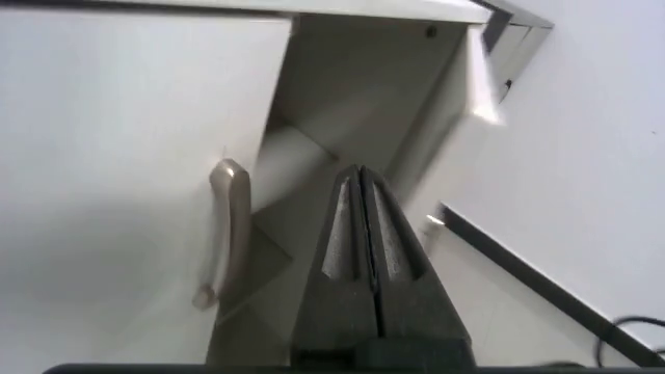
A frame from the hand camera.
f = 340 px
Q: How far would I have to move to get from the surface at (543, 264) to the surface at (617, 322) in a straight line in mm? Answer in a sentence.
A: In the real scene, the surface at (543, 264) and the surface at (617, 322) are separated by 236 millimeters, point to point.
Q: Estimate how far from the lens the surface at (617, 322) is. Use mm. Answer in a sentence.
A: The distance from the camera to the surface at (617, 322) is 940 millimeters.
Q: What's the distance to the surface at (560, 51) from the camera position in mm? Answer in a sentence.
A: The camera sees the surface at (560, 51) at a depth of 777 millimeters.
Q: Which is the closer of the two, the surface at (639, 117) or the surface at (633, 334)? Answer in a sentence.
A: Comparing how far the surface at (639, 117) and the surface at (633, 334) are from the camera, the nearer is the surface at (639, 117).
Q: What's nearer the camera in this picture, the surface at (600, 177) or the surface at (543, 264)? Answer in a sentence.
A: Of the two, the surface at (600, 177) and the surface at (543, 264), the one nearest the camera is the surface at (600, 177).
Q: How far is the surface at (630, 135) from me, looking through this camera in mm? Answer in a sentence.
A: The z-distance from the camera to the surface at (630, 135) is 796 millimeters.
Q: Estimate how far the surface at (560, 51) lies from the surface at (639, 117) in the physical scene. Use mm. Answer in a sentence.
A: The surface at (639, 117) and the surface at (560, 51) sit about 236 millimeters from each other.
